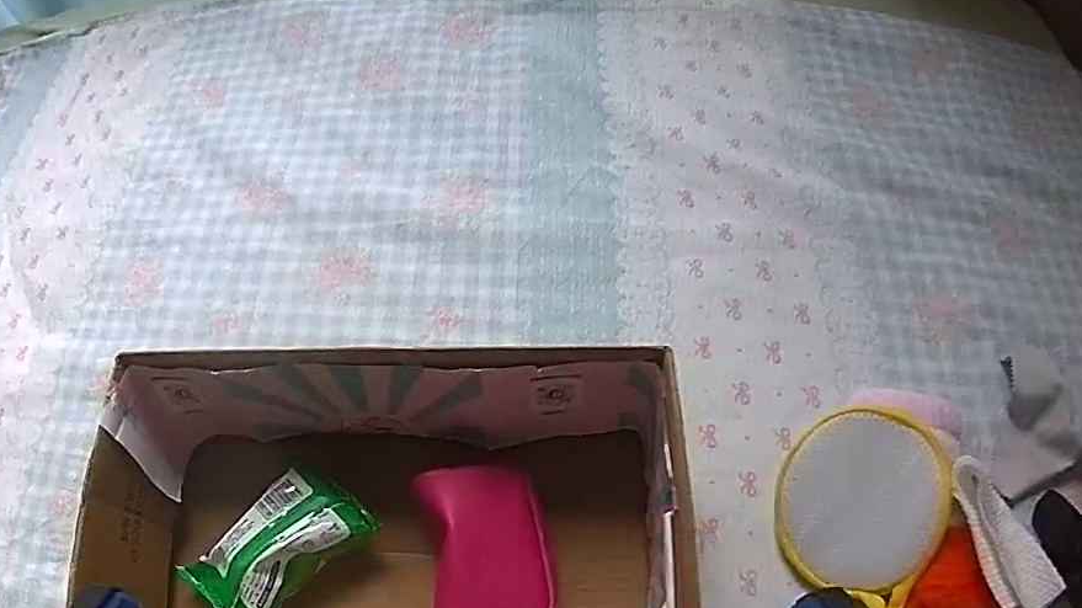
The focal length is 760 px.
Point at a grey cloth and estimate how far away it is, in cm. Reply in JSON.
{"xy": [1057, 419], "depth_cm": 39.5}
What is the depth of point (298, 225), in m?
0.57
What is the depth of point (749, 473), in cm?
44.0
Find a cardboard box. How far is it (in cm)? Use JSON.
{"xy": [196, 430], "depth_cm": 47.7}
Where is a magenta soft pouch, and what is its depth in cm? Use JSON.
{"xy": [483, 513], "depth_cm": 40.5}
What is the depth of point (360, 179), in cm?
58.3
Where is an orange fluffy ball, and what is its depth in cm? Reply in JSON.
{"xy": [954, 607], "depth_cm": 32.8}
